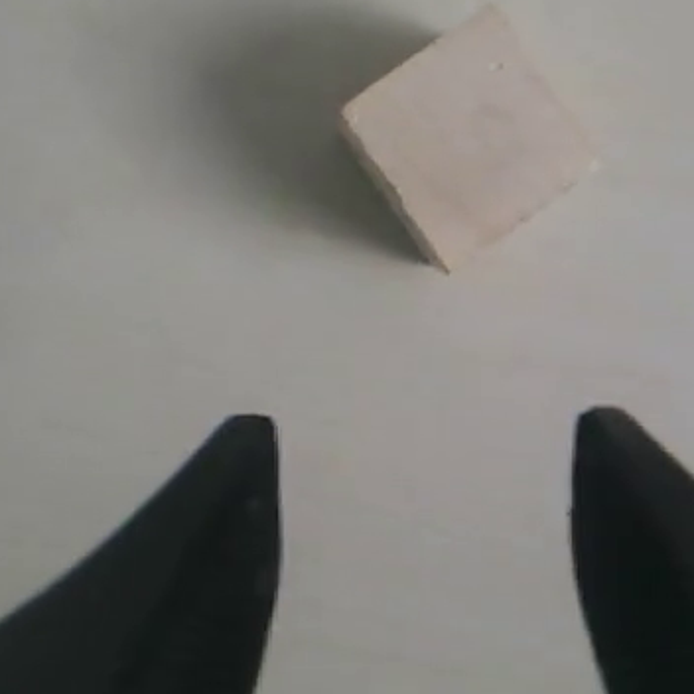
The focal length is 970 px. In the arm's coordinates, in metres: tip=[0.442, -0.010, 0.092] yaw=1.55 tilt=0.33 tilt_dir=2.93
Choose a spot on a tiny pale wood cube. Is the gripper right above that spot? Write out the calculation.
Tiny pale wood cube: at (464, 135)
Spot straight below the gripper: (380, 337)
Gap right in the image ~ 0.015 m
Gap up in the image ~ 0.047 m
Image right, in the arm's axes = (cos(yaw), sin(yaw)) = (cos(1.55), sin(1.55)) = (0.021, 1.000)
Image up, in the arm's axes = (-sin(yaw), cos(yaw)) = (-1.000, 0.021)
Move = gap right * image right + gap up * image up = 0.015 * (0.021, 1.000) + 0.047 * (-1.000, 0.021) = (-0.047, 0.016) m
Target = tip + move = (0.442, -0.010) + (-0.047, 0.016) = (0.395, 0.006) m
Length of the move = sqrt((-0.047)**2 + 0.016**2) = 0.050 m
Lined up (within 0.02 m)? 0.050 >= 0.02, so no
